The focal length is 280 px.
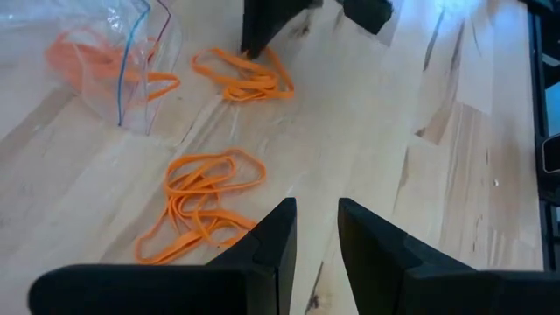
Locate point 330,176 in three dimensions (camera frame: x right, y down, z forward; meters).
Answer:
(0.039, 0.013, 0.232)

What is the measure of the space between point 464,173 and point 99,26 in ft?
1.169

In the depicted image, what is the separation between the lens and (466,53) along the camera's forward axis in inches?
13.67

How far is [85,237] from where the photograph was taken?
0.176m

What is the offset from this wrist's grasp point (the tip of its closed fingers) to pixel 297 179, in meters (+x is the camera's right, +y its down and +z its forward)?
(0.001, -0.004, 0.115)

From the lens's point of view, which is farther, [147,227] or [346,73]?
[346,73]

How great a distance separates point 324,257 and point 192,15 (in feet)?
0.830

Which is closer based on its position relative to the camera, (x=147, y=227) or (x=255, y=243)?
(x=255, y=243)

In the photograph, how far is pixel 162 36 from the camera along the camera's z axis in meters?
0.256

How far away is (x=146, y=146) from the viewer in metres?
0.209

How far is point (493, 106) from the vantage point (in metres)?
0.316

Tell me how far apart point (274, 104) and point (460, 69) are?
9.38 inches

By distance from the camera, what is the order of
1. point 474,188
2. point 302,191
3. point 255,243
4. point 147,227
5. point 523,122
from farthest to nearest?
point 523,122
point 474,188
point 302,191
point 147,227
point 255,243

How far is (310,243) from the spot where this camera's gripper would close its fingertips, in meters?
0.103

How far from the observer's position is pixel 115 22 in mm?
252

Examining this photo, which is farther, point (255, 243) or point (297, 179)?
point (297, 179)

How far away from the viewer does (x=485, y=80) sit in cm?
33.2

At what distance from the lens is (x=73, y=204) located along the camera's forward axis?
0.599 feet

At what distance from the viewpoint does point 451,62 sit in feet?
1.092

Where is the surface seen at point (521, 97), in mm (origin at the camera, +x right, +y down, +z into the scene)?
(286, -75, 334)

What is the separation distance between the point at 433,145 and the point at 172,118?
23.8 cm

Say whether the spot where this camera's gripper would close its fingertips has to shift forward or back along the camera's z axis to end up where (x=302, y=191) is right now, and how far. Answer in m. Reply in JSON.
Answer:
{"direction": "forward", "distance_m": 0.111}

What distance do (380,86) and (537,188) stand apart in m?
0.184

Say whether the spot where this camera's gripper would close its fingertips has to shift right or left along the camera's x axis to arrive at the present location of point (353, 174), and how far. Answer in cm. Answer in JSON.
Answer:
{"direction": "right", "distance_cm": 4.9}

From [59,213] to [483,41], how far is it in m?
0.485

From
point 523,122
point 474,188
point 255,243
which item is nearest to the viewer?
point 255,243

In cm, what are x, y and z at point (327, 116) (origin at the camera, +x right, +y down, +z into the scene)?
(4.1, -3.9, 25.8)
